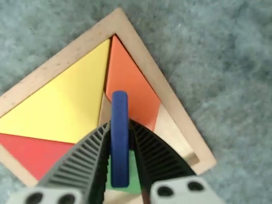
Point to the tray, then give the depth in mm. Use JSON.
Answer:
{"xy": [166, 95], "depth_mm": 117}

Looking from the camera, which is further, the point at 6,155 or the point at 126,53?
the point at 6,155

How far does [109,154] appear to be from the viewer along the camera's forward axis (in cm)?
11.0

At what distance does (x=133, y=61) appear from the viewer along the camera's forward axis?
11.2cm

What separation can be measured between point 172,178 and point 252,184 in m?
0.104

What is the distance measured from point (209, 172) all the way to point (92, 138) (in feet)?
0.305

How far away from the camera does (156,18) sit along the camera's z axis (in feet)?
0.358

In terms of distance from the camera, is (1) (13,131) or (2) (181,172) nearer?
(2) (181,172)

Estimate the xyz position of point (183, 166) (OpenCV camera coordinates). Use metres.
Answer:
(0.022, 0.029, 0.088)

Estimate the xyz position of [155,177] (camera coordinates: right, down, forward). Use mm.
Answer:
(9, 32, 82)

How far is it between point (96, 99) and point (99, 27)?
0.041 m

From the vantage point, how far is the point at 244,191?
0.150m

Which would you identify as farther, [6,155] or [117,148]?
[6,155]

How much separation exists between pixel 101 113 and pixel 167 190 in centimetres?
6.4

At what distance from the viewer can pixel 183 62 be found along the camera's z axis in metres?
0.117

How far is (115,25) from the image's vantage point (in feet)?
0.341

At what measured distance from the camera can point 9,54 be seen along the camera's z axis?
115 millimetres

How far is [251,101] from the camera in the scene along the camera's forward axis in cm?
12.6
